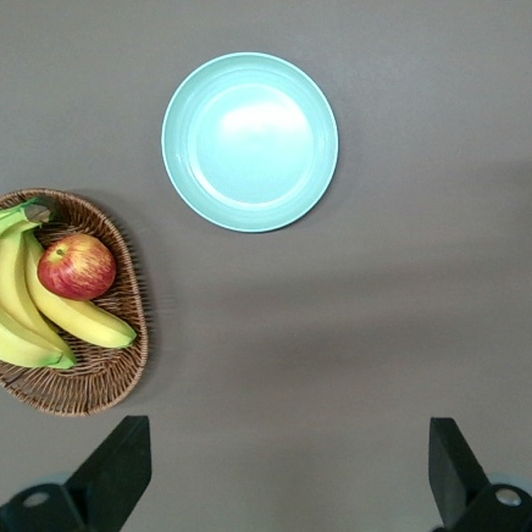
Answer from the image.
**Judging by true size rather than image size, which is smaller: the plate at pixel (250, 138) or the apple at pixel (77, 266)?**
The apple

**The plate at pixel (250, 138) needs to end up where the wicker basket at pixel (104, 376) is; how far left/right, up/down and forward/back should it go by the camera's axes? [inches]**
Left by 7 inches, then down by 11 inches, then forward by 2 inches

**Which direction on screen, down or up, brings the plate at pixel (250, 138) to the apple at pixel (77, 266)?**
Down

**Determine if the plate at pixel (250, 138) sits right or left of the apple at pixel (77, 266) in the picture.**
Right

